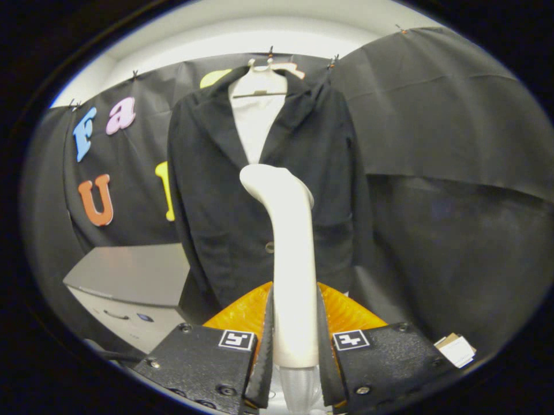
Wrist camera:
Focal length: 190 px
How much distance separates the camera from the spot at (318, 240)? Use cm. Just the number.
37.2
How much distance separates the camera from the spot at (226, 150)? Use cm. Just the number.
30.1
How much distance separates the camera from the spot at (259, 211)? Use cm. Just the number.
35.3
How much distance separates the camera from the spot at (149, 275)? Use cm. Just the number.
36.0
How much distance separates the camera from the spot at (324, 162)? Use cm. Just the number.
35.6
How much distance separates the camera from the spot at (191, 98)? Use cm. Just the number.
30.7
